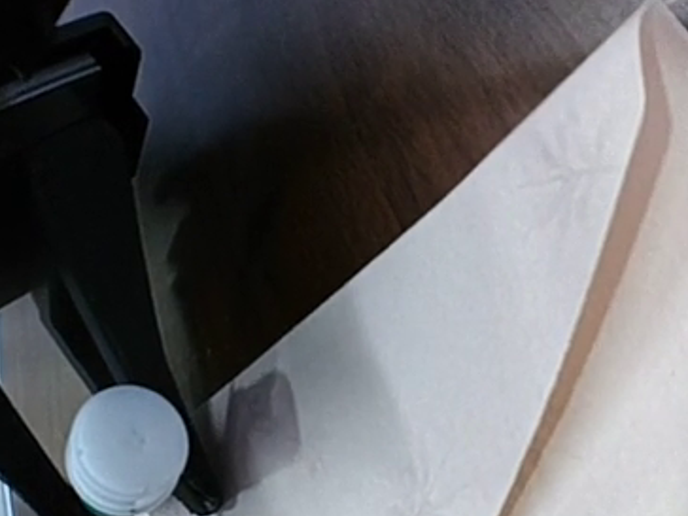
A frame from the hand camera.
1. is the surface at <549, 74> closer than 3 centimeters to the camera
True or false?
False.
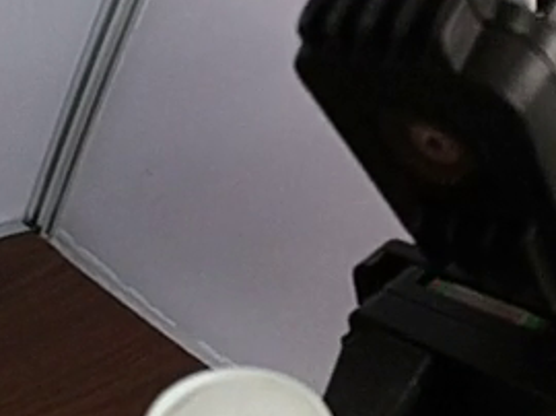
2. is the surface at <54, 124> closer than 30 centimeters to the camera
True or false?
False.
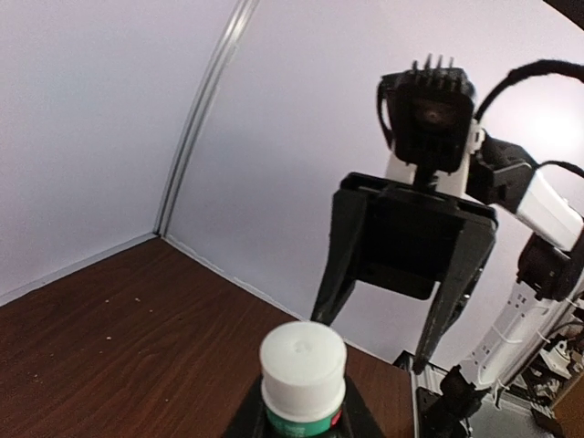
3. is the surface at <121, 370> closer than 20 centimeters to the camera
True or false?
False.
